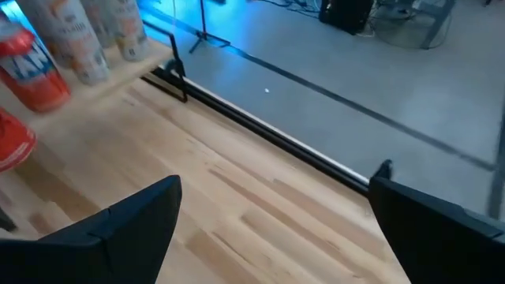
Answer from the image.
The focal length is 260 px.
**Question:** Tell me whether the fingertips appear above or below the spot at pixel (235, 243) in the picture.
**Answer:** above

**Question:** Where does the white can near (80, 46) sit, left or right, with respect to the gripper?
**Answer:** left

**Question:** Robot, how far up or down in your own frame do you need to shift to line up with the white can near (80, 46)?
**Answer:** up by 5.7cm

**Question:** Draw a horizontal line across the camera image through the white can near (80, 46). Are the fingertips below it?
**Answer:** yes

